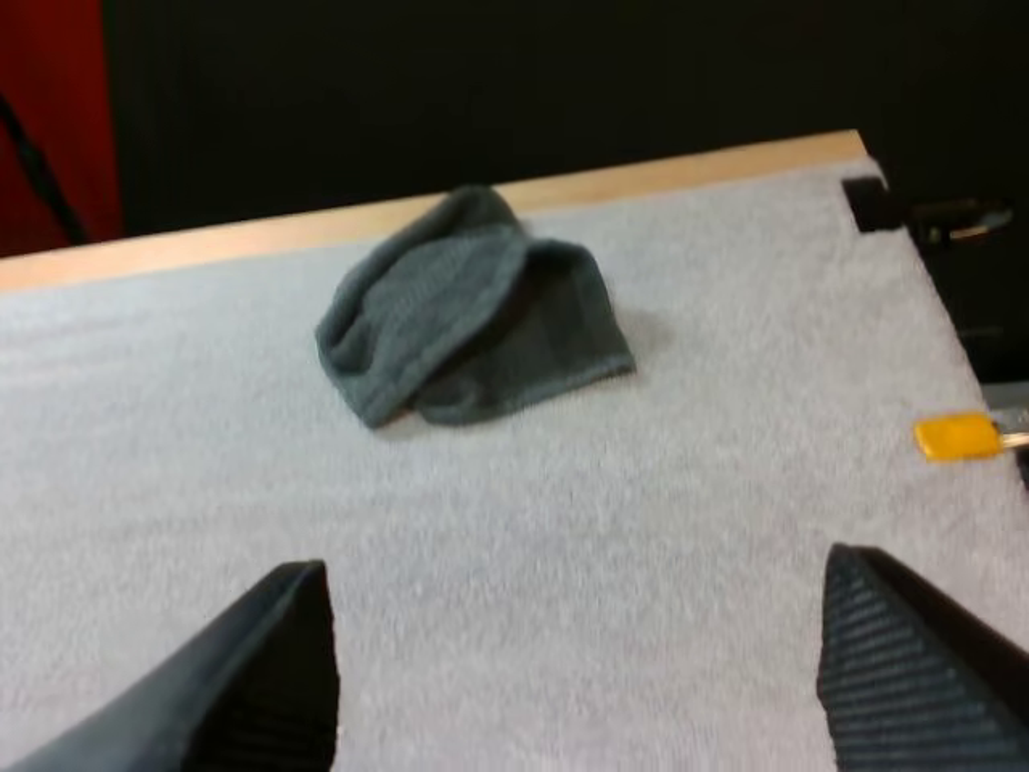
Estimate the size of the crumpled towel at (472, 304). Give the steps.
Real size ~ 17.4 cm
Opposite edges: (320, 358), (595, 262)
Size in pixels = sqrt((595 - 320)**2 + (358 - 262)**2) = 291 px
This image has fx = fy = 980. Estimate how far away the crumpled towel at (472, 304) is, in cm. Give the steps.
Depth = focal length * real size / size in pixels = 980 * 17.4 / 291 = 58.6 cm
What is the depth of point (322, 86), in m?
1.115
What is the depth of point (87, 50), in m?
1.185
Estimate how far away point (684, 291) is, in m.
0.599
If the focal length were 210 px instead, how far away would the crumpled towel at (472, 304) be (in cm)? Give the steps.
Depth = focal length * real size / size in pixels = 210 * 17.4 / 291 = 12.6 cm
